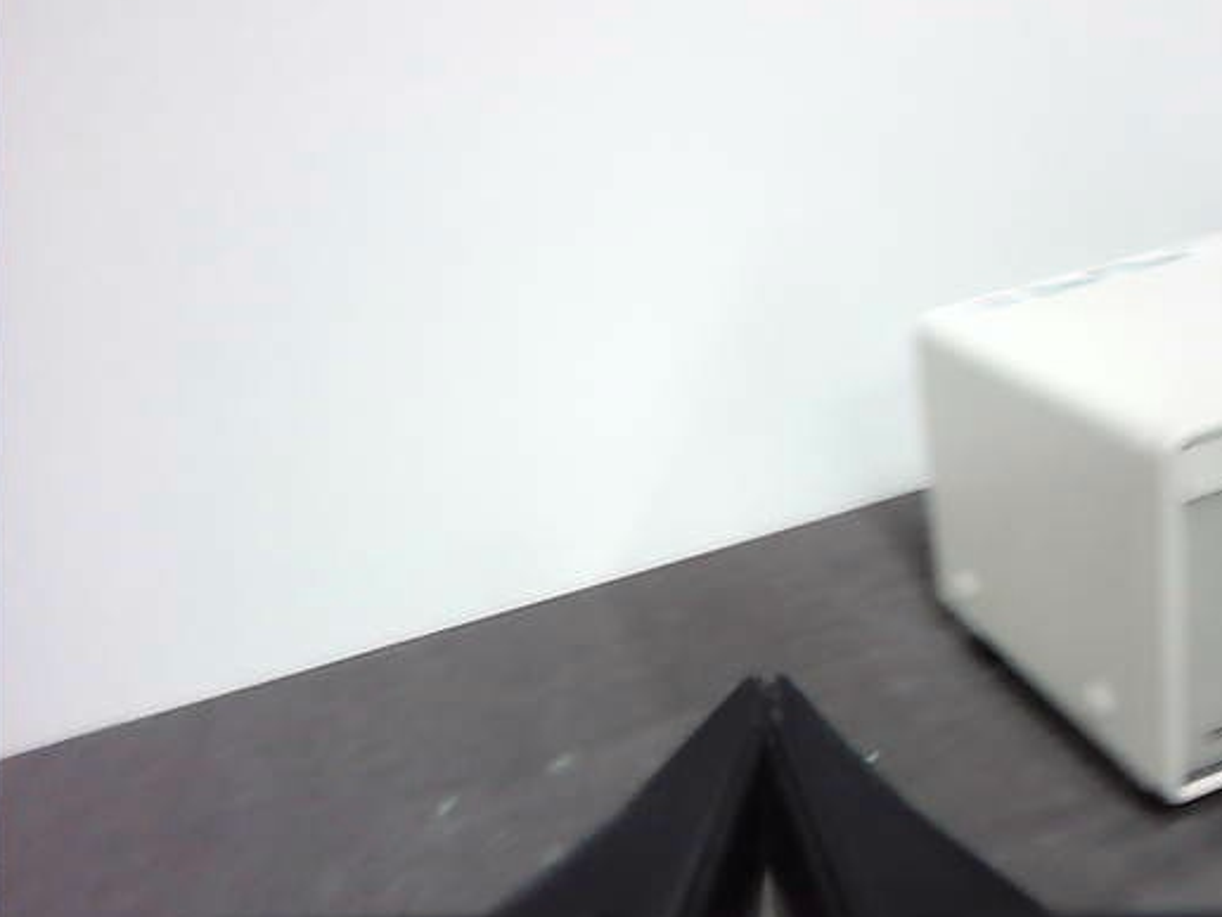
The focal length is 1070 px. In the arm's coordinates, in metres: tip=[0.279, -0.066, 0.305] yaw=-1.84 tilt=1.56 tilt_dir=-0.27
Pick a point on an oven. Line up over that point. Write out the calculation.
Oven: at (1173, 470)
Going straight down, the gripper lands: below the picture
Error right in the picture: about 0.140 m
Error up in the picture: about 0.277 m
Picture right, in the arm's axes = (cos(yaw), sin(yaw)) = (cos(-1.84), sin(-1.84)) = (-0.266, -0.964)
Picture up, in the arm's axes = (-sin(yaw), cos(yaw)) = (0.964, -0.266)
Move = error right * picture right + error up * picture up = 0.140 * (-0.266, -0.964) + 0.277 * (0.964, -0.266) = (0.230, -0.209) m
Goal = tip + move = (0.279, -0.066) + (0.230, -0.209) = (0.509, -0.275) m
Distance to move = sqrt(0.230^2 + (-0.209)^2) = 0.311 m
Already lined up (within 0.02 m)? 0.311 >= 0.02, so no
